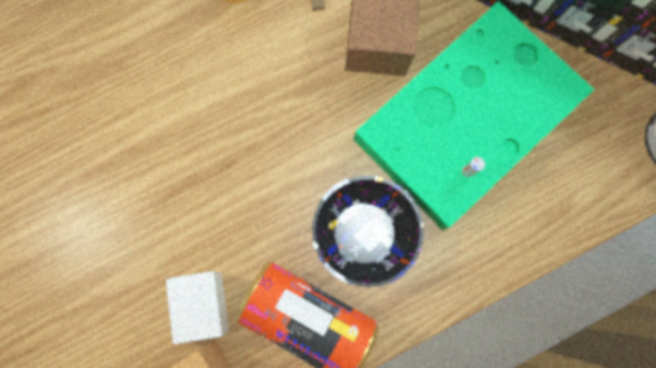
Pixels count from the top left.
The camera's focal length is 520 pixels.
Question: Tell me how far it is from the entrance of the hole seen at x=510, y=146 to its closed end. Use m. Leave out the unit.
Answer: 0.007

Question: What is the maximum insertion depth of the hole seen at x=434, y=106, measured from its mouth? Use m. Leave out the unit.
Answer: 0.004

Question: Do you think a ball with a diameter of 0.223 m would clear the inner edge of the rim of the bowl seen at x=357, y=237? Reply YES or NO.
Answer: NO

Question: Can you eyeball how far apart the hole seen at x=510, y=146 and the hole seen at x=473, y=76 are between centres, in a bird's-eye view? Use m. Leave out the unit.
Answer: 0.081

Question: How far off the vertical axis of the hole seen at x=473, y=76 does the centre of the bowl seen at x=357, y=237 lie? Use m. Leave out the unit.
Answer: 0.195

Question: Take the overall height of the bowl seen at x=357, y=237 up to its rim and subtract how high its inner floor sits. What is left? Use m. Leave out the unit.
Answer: 0.029

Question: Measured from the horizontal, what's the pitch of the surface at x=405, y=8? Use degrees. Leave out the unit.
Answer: 0

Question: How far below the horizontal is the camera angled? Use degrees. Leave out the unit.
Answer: 79

